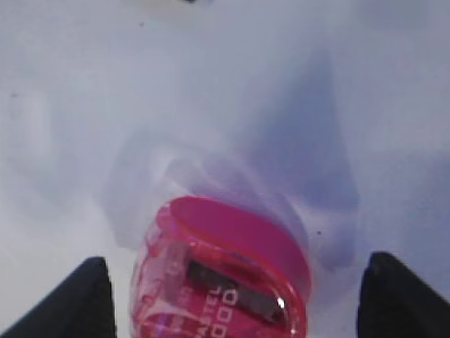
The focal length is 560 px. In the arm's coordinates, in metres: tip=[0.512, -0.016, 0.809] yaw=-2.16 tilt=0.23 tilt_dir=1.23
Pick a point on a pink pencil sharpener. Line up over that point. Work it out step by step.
Pink pencil sharpener: pixel (218, 304)
Going straight down, the gripper lands at: (232, 270)
Gap right in the image ≈ -0.002 m
Gap up in the image ≈ -0.006 m
Image right, in the arm's axes = (cos(yaw), sin(yaw)) = (cos(-2.16), sin(-2.16)) = (-0.556, -0.831)
Image up, in the arm's axes = (-sin(yaw), cos(yaw)) = (0.831, -0.556)
Move = gap right × image right + gap up × image up = -0.002 × (-0.556, -0.831) + (-0.006) × (0.831, -0.556) = (-0.004, 0.005) m
New position = tip + move = (0.512, -0.016) + (-0.004, 0.005) = (0.508, -0.011) m
Distance to move = √((-0.004)² + 0.005²) = 0.006 m
Lined up already (within 0.02 m)? 0.006 < 0.02, so yes
